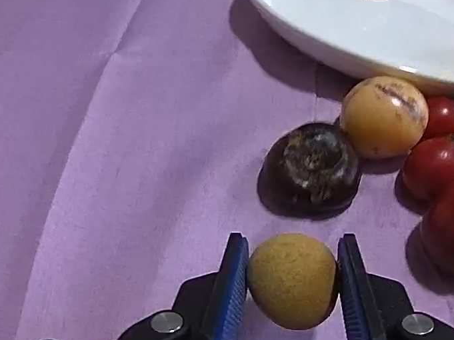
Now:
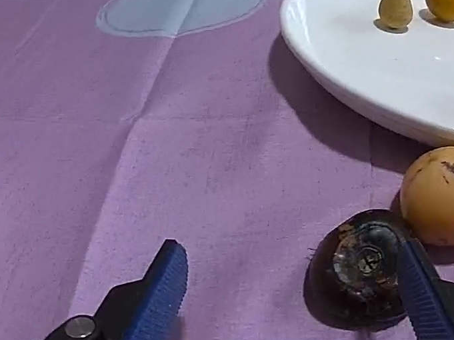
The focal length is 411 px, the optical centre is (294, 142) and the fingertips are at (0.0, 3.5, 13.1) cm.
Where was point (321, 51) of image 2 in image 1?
[277, 2]
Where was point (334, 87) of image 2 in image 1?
[287, 30]
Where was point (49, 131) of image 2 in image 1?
[30, 65]
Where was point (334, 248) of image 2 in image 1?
[284, 147]
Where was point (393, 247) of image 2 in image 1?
[334, 148]
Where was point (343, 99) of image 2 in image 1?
[293, 41]
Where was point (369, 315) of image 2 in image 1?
[313, 203]
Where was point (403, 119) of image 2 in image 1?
[345, 55]
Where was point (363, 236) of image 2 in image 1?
[309, 139]
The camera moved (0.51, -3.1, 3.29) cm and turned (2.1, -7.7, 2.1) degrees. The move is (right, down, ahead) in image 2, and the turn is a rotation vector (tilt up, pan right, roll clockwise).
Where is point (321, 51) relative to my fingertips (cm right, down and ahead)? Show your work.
Same point in image 1: (277, 2)
Lens distortion: too large to triangulate
Estimated depth ≈ 25.7 cm
Right of the camera = (x − centre x) × depth ÷ focal length = (321 − 294) × 25.7 ÷ 411 = 1.7 cm
Down from the camera = (y − centre y) × depth ÷ focal length = (51 − 142) × 25.7 ÷ 411 = -5.7 cm
From the fingertips = (right, down, depth) − fingertips = (1.7, -5.7, 25.7) − (0.0, 3.5, 13.1) = (1.7, -9.2, 12.6) cm
Between the fingers? no
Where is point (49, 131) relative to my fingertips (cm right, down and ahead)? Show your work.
Same point in image 1: (30, 65)
Lens distortion: too large to triangulate
Estimated depth ≈ 22.4 cm
Right of the camera ≈ -15.3 cm
Down from the camera ≈ -0.6 cm
From the fingertips = (right, down, depth) − fingertips = (-15.3, -0.6, 22.4) − (0.0, 3.5, 13.1) = (-15.3, -4.1, 9.3) cm
Between the fingers? no
